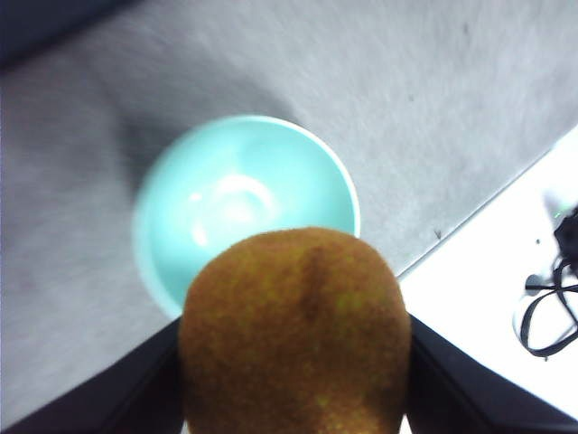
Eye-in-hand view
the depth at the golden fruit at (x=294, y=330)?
The camera sees the golden fruit at (x=294, y=330) at a depth of 8.0 centimeters.
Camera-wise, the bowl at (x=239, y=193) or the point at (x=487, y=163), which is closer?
Of the bowl at (x=239, y=193) and the point at (x=487, y=163), the lower depth value goes to the bowl at (x=239, y=193).
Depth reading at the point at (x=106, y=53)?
The range from the camera to the point at (x=106, y=53) is 24.8 centimeters.
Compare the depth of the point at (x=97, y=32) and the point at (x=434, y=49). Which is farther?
When the point at (x=97, y=32) and the point at (x=434, y=49) are compared by camera distance, the farther is the point at (x=434, y=49).
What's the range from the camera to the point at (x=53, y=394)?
The distance from the camera to the point at (x=53, y=394) comes out to 24.5 centimeters.
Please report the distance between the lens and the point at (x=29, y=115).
Measured from the camera, the point at (x=29, y=115) is 23.6 centimeters away.
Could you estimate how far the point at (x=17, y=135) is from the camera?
The estimated depth of the point at (x=17, y=135) from the camera is 23.5 centimeters.
